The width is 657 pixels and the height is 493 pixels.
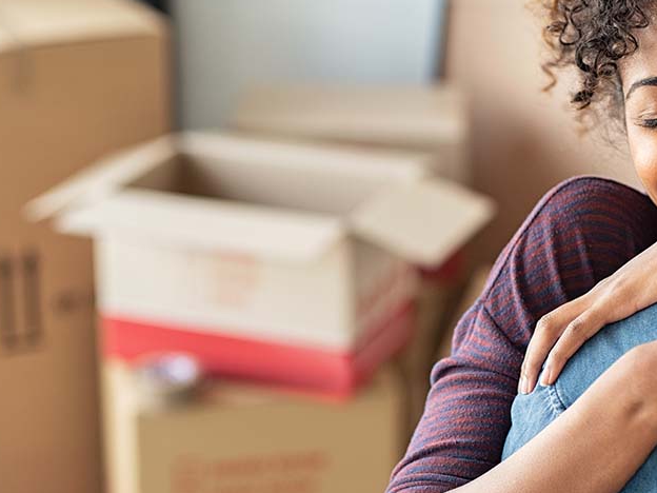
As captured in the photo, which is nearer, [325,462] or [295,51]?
[325,462]

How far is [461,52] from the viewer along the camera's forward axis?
9.17ft

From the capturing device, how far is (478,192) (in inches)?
107

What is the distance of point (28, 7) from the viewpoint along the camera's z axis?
2820mm

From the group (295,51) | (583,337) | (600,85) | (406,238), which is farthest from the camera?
(295,51)

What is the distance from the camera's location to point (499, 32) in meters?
2.58

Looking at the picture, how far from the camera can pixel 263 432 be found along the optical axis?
7.72ft

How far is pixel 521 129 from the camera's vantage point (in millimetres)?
2517

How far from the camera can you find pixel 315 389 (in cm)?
234

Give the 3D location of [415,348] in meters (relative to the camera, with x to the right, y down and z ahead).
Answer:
(0.16, 0.19, 2.53)

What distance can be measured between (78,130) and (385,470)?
2.95 feet

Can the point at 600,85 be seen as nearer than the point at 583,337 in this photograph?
No

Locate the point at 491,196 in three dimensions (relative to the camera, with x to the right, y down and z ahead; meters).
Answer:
(0.32, -0.10, 2.68)

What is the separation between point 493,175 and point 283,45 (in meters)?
0.91

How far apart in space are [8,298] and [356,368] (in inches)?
30.6

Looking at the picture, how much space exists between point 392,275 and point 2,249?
2.58ft

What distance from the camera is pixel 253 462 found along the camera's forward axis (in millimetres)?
2368

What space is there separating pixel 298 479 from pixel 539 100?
0.79m

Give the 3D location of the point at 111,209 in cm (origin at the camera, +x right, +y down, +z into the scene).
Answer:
(-36, -6, 228)

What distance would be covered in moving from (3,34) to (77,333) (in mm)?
616

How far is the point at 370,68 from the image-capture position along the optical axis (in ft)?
10.5

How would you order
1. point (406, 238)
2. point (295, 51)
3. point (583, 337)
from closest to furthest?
point (583, 337) < point (406, 238) < point (295, 51)

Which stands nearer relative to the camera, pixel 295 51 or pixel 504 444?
pixel 504 444
